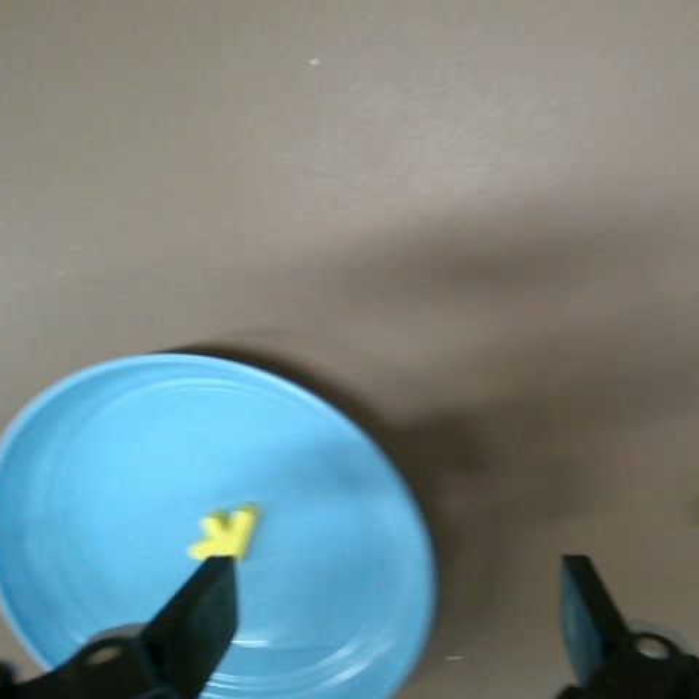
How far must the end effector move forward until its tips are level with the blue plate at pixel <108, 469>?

83 mm

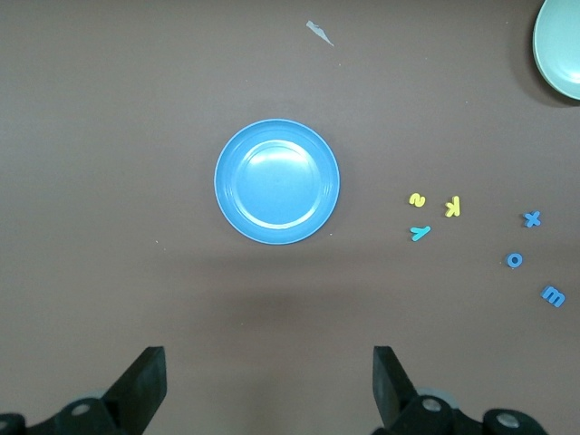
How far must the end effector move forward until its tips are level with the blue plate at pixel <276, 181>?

412 mm

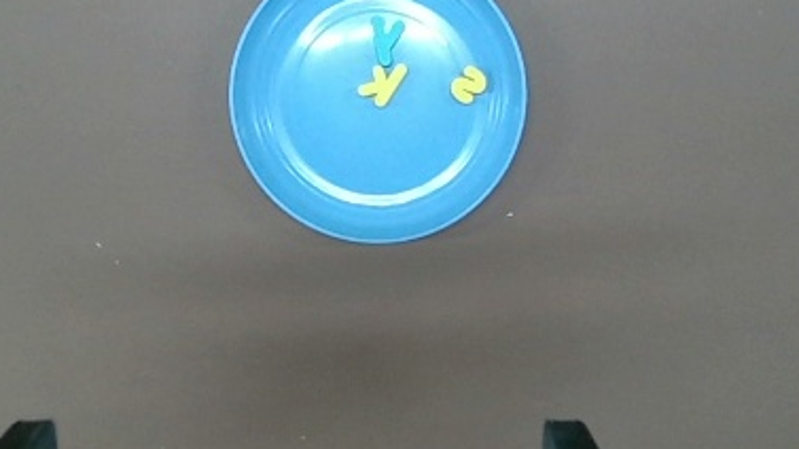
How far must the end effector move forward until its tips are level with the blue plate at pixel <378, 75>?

400 mm

